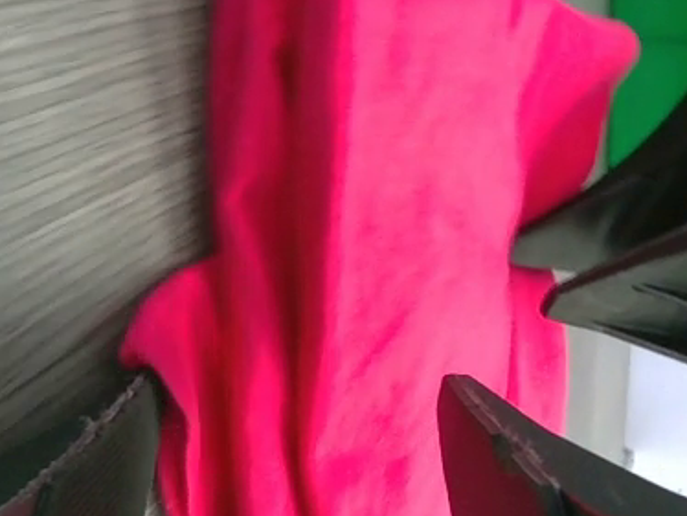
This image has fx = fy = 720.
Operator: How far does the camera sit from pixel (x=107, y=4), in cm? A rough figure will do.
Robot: 13
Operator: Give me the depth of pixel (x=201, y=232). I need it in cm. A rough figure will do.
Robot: 16
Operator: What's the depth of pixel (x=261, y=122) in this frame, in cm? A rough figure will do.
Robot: 15
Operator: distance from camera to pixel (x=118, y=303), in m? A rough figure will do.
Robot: 0.14
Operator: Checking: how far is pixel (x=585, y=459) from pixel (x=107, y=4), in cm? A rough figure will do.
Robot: 11
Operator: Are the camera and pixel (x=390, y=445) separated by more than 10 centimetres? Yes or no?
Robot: yes
